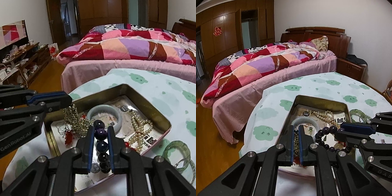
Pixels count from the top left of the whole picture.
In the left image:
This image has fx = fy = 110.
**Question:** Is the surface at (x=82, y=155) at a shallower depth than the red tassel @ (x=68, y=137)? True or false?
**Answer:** True.

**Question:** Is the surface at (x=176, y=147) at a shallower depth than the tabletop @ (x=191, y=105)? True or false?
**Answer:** True.

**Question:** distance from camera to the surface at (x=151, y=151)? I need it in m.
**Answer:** 0.169 metres.

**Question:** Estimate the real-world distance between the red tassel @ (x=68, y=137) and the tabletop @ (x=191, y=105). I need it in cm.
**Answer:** 33.4 centimetres.

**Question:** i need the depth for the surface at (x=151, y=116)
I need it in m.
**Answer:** 0.204 metres.

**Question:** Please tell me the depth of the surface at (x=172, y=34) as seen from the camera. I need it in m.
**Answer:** 1.062 metres.

